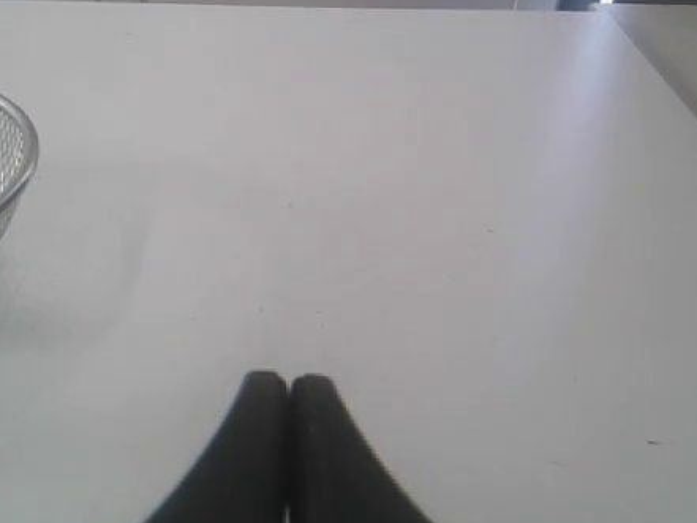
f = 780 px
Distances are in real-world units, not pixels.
The spot at [141, 221] and the spot at [286, 48]: distance? A rough figure will do. Say it as you would aloud.
Answer:
Two hundred fifty-four millimetres
Pick the nearer of the spot at [259, 82] and the spot at [141, 221].
Answer:
The spot at [141, 221]
Compute the norm of the vector from the spot at [691, 266] to the spot at [259, 82]. A rough figure will do. Say it as you would aloud.
Answer:
Three hundred eleven millimetres
Estimate how far from the lens the spot at [691, 266] is. A rough figure will do. Say it as you would aloud.
Answer:
Four hundred ten millimetres
At what distance from the camera does the spot at [530, 348] appear? A rough figure will do. Say it as you would aloud.
Answer:
Three hundred fifty-six millimetres
The spot at [286, 48] — depth? A rough figure will do. Say it as you would aloud.
Answer:
Six hundred fourteen millimetres
What depth would a depth sensor at the camera report for the spot at [327, 70]? A rough figure will do. Say it as you would aloud.
Answer:
Five hundred eighty-four millimetres
